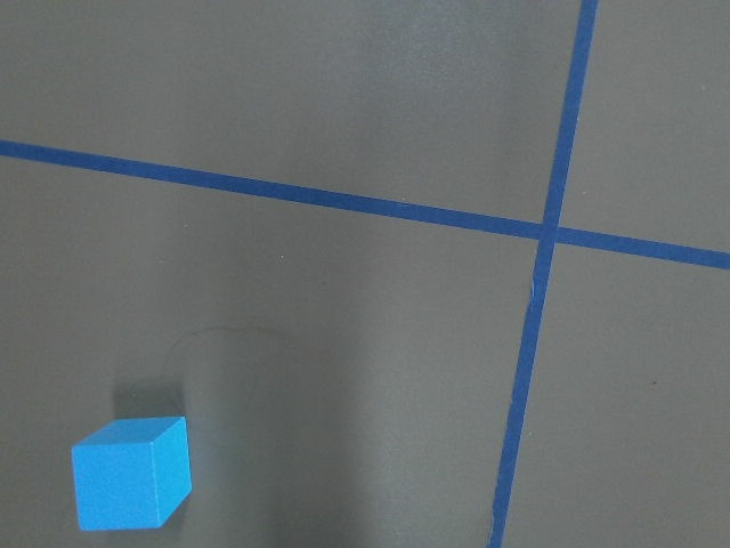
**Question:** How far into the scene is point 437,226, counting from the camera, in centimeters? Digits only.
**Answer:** 34.1

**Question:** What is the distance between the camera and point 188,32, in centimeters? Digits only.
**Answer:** 34.1

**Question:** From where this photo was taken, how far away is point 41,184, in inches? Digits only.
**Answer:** 13.8

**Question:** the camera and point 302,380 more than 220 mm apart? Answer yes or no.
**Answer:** yes

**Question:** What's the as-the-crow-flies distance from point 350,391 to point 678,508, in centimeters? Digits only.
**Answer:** 22.7

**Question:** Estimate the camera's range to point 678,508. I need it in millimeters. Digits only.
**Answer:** 342

